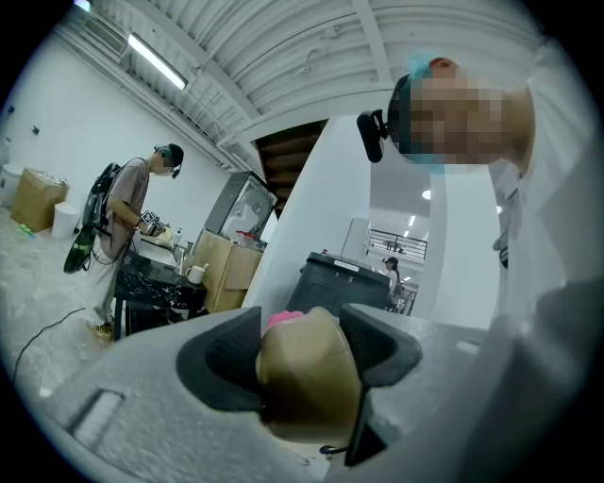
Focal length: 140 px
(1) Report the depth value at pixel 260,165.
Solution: 91.3 in
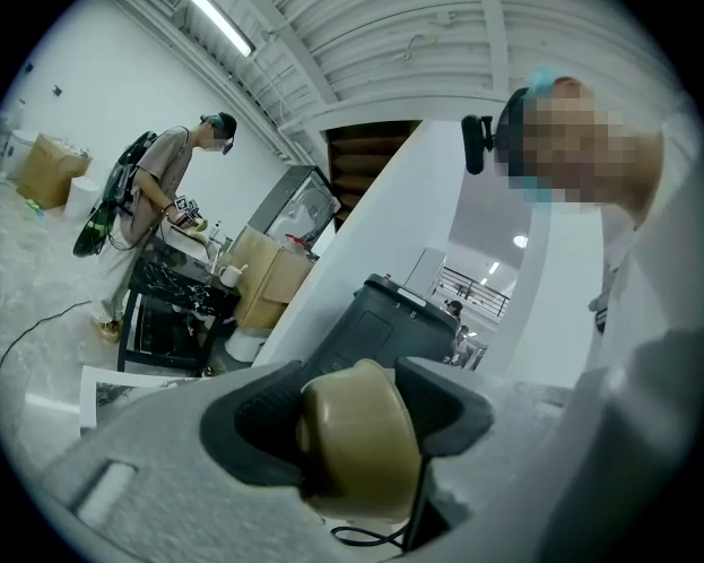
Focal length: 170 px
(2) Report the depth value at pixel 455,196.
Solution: 94.6 in
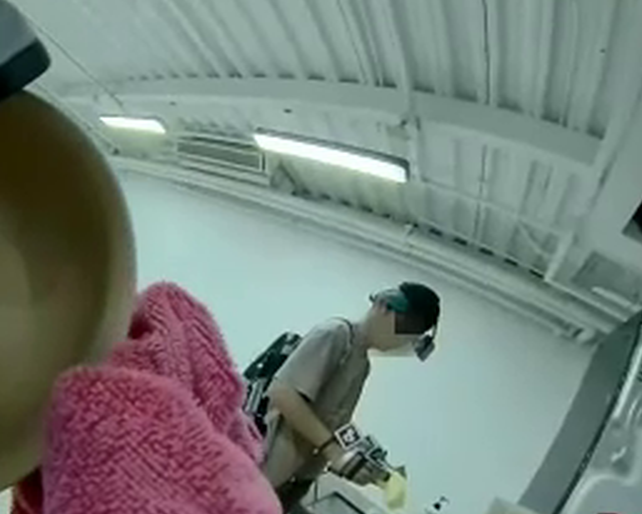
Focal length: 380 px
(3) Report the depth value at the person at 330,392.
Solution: 51.4 in
